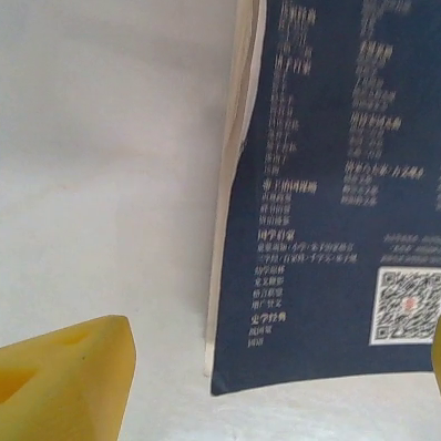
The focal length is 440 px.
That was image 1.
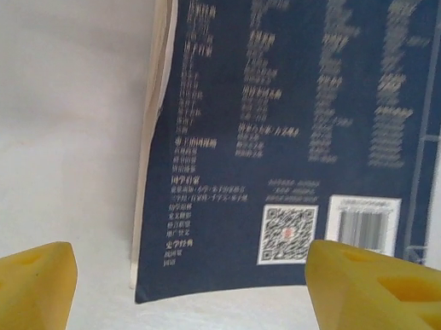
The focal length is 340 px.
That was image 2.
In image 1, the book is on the right.
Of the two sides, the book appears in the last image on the right.
